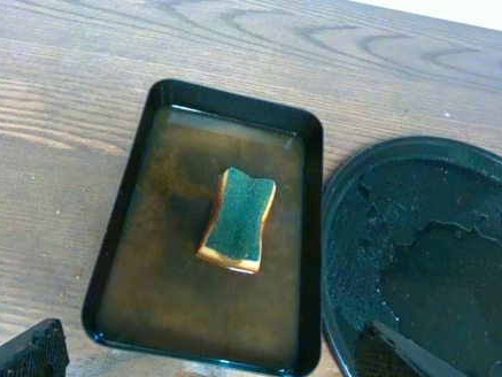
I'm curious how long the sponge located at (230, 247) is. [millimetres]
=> ~90 millimetres
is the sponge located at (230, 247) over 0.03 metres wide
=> Yes
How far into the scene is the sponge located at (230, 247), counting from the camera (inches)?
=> ~12.8 inches
